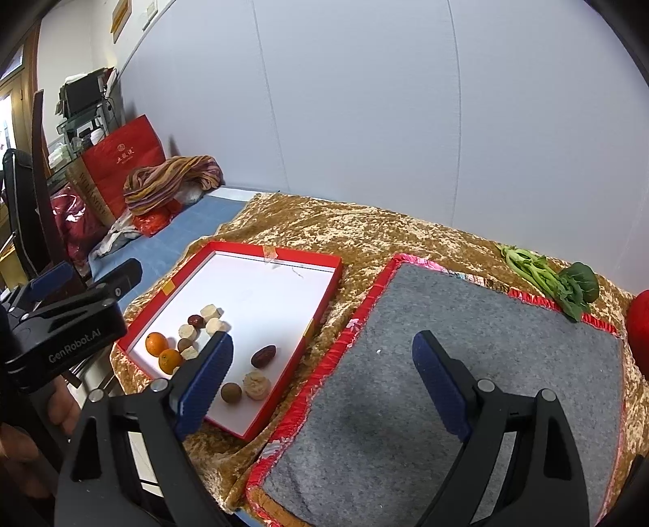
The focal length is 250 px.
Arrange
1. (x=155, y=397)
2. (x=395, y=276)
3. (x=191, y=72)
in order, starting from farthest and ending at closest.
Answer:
(x=191, y=72)
(x=395, y=276)
(x=155, y=397)

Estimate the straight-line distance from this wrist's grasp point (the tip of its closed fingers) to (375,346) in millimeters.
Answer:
148

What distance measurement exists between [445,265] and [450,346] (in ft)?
0.434

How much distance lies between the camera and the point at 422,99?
29.8cm

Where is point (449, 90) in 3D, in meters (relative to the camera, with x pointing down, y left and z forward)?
(-0.266, -0.189, 0.264)

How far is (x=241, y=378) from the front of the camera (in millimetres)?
244

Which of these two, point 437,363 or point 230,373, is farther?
point 230,373

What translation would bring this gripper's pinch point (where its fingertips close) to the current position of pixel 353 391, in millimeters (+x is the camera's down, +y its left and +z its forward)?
(81, -29, 89)

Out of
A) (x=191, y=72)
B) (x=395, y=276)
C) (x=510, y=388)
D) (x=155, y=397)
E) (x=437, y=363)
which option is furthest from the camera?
(x=191, y=72)

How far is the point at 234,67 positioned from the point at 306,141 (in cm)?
27.9

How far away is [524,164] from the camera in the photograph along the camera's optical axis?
26.2cm

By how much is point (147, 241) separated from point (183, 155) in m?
0.402

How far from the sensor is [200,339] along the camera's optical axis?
0.289 m

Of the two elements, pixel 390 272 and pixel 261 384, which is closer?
pixel 261 384

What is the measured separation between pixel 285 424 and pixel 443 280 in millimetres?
256

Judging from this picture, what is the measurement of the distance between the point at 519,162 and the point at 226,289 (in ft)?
1.624

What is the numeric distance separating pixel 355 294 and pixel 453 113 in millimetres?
311

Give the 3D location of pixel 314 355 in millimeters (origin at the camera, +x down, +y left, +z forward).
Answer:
(93, 8, 260)

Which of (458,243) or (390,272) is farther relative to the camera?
(458,243)

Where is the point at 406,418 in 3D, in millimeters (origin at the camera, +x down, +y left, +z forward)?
(139, -79, 193)

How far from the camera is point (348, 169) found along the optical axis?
0.460 metres

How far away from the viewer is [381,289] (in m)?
0.312

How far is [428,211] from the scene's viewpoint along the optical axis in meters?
0.415

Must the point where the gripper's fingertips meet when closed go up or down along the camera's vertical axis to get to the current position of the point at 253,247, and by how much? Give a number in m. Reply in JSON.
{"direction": "up", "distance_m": 0.072}

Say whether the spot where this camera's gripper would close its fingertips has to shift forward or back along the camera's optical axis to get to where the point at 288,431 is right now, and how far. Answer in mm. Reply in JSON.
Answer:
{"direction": "forward", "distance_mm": 58}

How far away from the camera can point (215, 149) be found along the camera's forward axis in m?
0.642

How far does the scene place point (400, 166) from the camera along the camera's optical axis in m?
0.396
